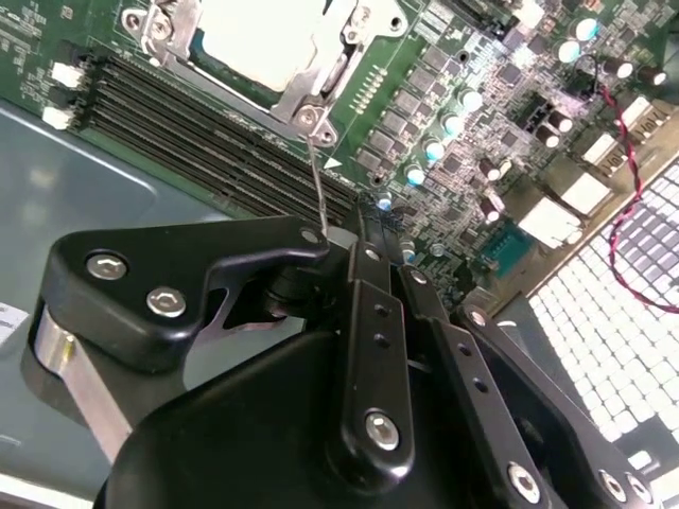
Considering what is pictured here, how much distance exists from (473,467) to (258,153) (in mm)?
168

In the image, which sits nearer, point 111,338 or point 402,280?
point 111,338

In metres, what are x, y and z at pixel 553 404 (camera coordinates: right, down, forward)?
(0.048, 0.034, 0.093)

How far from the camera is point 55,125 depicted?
18.1 cm

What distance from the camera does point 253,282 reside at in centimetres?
10.7

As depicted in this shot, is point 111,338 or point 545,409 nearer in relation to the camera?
point 111,338

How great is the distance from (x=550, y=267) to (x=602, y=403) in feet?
0.221

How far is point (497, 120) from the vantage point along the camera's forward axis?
19.1 cm

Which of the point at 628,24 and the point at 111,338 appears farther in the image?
the point at 628,24

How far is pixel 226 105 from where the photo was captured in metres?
0.190

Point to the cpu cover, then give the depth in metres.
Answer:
(319, 86), 0.180 metres

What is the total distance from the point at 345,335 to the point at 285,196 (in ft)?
0.459

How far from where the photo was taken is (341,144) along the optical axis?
0.654ft

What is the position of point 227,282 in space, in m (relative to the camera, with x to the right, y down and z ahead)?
(-0.024, 0.007, 0.092)

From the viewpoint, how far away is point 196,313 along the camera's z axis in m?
0.073

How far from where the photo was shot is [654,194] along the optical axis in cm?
16.3

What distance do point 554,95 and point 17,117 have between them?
9.57 inches

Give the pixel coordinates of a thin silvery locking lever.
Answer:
[316,175]

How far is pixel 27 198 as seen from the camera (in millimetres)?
200
